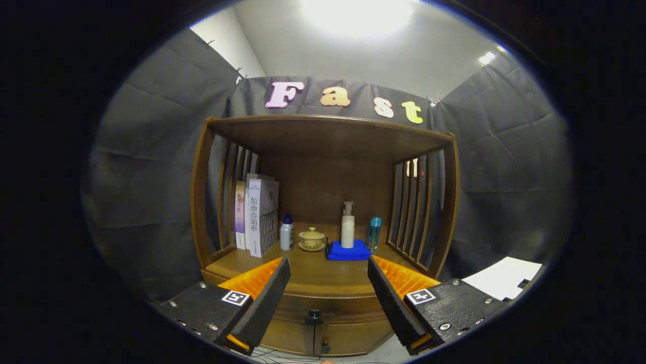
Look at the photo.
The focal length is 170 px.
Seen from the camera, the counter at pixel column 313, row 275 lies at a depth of 34.7 centimetres.
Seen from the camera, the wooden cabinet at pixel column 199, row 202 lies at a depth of 26.5 centimetres.
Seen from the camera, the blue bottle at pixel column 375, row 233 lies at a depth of 50.7 centimetres.
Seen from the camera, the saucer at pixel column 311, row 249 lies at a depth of 48.8 centimetres.
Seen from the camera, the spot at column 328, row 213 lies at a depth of 61.0 centimetres.
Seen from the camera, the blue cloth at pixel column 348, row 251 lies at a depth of 46.9 centimetres.
